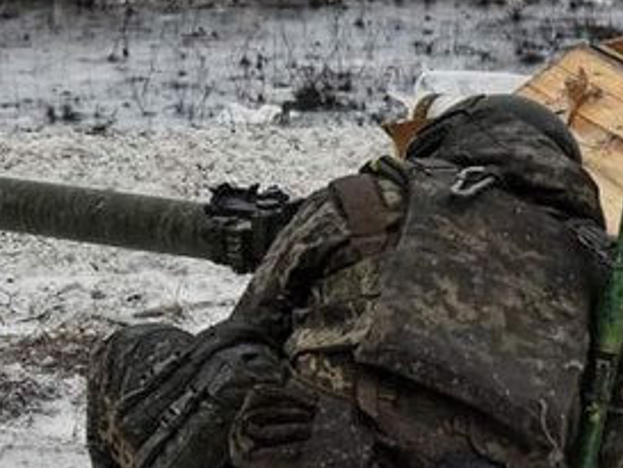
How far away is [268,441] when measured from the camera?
6560mm

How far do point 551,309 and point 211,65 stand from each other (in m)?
15.6

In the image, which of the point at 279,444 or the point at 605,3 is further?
the point at 605,3

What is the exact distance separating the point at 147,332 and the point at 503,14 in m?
17.6

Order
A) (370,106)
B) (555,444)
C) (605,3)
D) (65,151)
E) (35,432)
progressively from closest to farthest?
(555,444)
(35,432)
(65,151)
(370,106)
(605,3)

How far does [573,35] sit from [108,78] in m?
3.14

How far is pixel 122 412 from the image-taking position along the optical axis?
7.02 m

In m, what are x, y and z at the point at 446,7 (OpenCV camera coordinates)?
(0.87, -1.46, 25.23)

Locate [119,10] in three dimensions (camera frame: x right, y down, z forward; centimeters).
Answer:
(-122, -143, 2494)

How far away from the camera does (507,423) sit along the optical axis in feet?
21.0

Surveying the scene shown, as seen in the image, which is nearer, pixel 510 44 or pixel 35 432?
pixel 35 432

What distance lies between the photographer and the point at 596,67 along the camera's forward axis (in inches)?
594

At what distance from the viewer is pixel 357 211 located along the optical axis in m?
6.84

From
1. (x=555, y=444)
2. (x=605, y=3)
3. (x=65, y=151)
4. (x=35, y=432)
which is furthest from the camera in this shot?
(x=605, y=3)

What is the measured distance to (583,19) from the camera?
24.3 metres

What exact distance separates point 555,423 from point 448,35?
56.8ft

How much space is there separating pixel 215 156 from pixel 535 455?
10213 mm

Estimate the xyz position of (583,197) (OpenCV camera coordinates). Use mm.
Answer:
(499, -67, 7153)

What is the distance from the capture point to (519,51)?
22708 millimetres

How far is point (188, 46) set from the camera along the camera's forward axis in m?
23.2

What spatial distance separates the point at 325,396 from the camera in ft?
21.4

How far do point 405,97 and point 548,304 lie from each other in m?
13.6

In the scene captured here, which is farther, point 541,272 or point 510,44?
point 510,44
